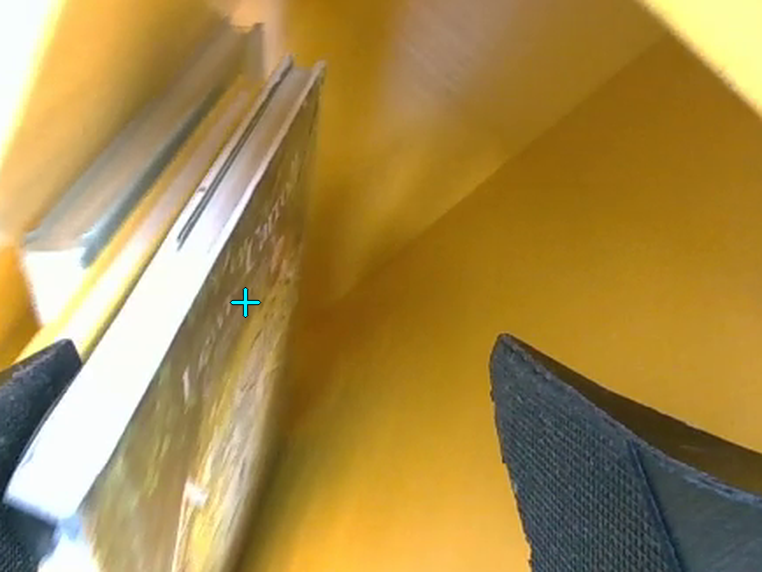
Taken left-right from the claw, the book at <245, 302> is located 0.9cm to the left.
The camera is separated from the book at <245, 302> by 17.3cm.
